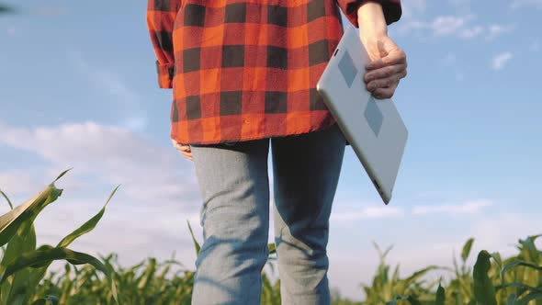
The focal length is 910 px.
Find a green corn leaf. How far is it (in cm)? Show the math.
Location: (86, 224)
Edges: (61, 247), (119, 186)
Size in the image = sqrt((119 - 61)**2 + (247 - 186)**2) = 84 px
Actual size ~ 12.2 cm
Depth = focal length * actual size / size in the image = 910 * 12.2 / 84 = 132.2 cm
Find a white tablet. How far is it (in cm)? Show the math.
Location: (363, 114)
Edges: (337, 46), (390, 198)
Size in the image = sqrt((390 - 337)**2 + (198 - 46)**2) = 161 px
Actual size ~ 24.6 cm
Depth = focal length * actual size / size in the image = 910 * 24.6 / 161 = 139.0 cm
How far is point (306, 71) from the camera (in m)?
1.445
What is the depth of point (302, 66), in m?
1.453
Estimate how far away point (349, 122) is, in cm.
133.6
